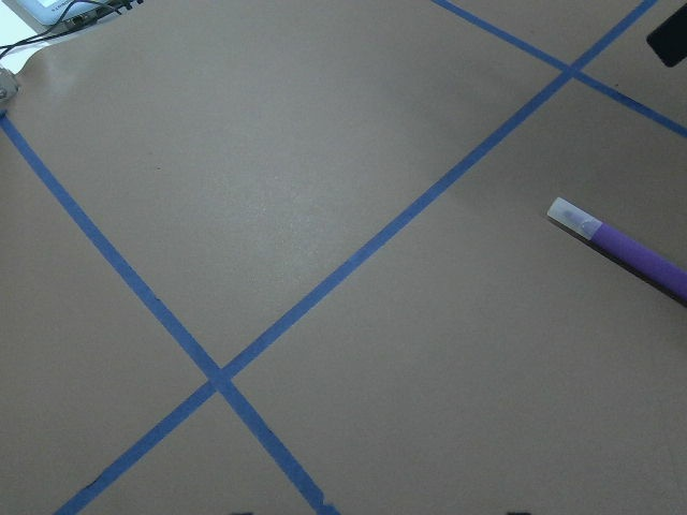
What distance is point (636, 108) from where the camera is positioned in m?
0.419

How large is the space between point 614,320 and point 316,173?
246 mm

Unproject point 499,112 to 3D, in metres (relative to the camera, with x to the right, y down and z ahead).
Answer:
(0.135, -0.127, 0.430)

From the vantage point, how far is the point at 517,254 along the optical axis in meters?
0.362

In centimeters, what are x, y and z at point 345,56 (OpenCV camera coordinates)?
(0.1, -19.6, 47.9)

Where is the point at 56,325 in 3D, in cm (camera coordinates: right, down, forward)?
(-21.0, 4.8, 36.4)

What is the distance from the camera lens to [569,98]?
1.413 ft

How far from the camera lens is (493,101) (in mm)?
436

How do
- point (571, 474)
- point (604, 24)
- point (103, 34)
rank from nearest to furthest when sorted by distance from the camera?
1. point (571, 474)
2. point (604, 24)
3. point (103, 34)

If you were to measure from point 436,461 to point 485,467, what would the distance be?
29 millimetres

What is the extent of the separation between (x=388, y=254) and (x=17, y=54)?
0.652 metres

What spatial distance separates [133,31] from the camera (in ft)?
1.716

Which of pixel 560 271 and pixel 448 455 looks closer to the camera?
pixel 448 455

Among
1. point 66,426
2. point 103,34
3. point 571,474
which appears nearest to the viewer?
point 571,474

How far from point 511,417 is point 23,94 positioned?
1.720 ft

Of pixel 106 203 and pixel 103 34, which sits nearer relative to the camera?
pixel 106 203

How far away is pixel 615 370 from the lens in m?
0.316

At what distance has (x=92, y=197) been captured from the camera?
419 mm

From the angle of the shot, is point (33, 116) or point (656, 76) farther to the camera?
point (33, 116)

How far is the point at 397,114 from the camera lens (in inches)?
17.22

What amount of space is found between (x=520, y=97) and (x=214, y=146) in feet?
0.890

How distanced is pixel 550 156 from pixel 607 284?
11.7 centimetres

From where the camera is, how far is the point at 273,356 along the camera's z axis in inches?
13.37
